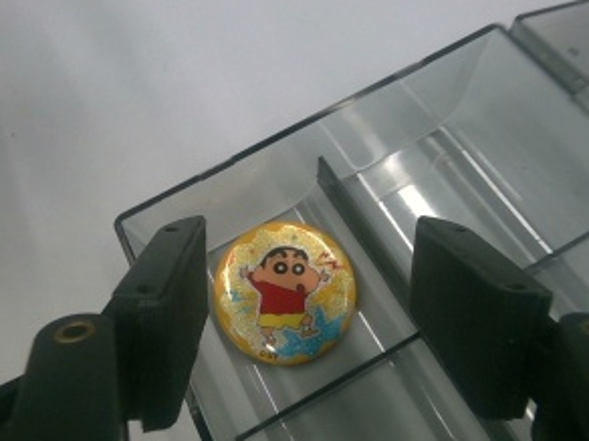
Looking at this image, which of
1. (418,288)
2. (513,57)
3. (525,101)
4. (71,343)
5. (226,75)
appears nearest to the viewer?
(71,343)

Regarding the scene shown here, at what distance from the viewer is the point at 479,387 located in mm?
70

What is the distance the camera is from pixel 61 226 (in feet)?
0.531

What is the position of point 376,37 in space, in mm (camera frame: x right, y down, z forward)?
(34, -78, 189)

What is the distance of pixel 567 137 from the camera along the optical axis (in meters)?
0.163

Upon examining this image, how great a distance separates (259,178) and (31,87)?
0.133 metres

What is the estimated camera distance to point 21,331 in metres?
0.147

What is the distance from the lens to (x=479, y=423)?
0.128 meters

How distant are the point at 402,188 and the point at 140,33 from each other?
0.455ft

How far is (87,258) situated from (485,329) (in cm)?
13.7

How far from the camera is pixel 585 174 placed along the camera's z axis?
0.158 m

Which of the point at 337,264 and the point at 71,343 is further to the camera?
the point at 337,264

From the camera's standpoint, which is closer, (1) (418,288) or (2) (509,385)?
(2) (509,385)

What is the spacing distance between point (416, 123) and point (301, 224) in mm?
56

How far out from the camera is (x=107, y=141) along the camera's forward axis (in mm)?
176

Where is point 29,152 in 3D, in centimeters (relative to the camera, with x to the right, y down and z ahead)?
(-11.1, -2.9, 17.6)

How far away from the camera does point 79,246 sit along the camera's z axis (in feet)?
0.519

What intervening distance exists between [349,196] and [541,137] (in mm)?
73

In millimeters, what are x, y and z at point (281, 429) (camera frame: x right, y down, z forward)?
(-4, 62, 130)

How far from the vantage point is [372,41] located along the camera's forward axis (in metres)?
0.188

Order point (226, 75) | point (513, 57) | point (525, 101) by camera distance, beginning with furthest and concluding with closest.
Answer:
point (226, 75) → point (525, 101) → point (513, 57)

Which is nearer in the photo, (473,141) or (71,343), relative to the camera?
(71,343)

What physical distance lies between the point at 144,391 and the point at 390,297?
3.72 inches
